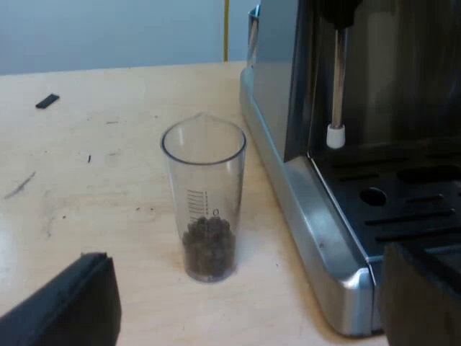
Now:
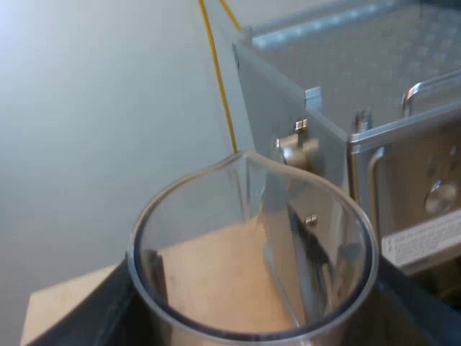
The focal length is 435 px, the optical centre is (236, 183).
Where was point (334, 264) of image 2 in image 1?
moved
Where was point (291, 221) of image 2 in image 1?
moved
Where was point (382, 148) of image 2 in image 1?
out of view
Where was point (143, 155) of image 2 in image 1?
out of view
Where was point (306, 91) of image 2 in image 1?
out of view
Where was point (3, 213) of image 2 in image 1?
out of view
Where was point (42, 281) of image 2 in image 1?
out of view
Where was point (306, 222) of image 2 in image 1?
moved
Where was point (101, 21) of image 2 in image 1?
out of view
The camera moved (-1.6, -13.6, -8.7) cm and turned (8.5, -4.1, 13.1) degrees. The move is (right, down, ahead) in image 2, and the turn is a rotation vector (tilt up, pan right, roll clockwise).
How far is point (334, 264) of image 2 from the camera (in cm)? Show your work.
Match in image 1: it moved, so can't triangulate
Estimated depth ≈ 11.2 cm
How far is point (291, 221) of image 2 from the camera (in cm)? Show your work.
Match in image 1: it moved, so can't triangulate
Estimated depth ≈ 11.7 cm
